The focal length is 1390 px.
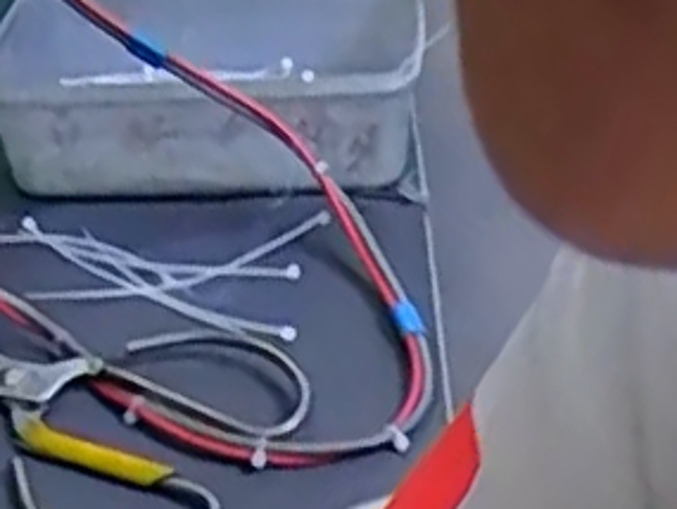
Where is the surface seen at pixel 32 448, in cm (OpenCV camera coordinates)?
(-12.2, 7.7, 55.1)

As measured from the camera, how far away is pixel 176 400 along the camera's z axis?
1.860 feet

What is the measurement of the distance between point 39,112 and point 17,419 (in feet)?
0.625

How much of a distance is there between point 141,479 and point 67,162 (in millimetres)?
227

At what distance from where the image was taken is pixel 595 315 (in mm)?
247

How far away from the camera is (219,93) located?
2.143 ft

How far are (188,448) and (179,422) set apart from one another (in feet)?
0.050

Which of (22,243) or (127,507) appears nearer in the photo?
(127,507)

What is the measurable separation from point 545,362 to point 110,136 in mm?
478

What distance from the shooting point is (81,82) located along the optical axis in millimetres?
837

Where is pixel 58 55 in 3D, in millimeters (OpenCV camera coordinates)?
(-164, -116, 809)

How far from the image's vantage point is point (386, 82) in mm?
672

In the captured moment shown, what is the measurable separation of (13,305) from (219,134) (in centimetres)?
14.9

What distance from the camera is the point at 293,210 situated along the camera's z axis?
662 mm

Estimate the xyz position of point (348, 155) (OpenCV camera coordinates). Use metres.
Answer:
(0.005, -0.049, 0.696)

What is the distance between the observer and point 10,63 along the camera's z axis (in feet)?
2.375

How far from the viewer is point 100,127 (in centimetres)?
69.1

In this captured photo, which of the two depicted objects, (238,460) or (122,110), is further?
(122,110)

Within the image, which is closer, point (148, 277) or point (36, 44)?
point (148, 277)

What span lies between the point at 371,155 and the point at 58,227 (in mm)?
161

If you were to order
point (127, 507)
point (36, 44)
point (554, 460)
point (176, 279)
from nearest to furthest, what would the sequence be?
point (554, 460) < point (127, 507) < point (176, 279) < point (36, 44)

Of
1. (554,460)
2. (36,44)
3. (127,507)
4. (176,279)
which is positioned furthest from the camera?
(36,44)

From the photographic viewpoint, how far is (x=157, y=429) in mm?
559
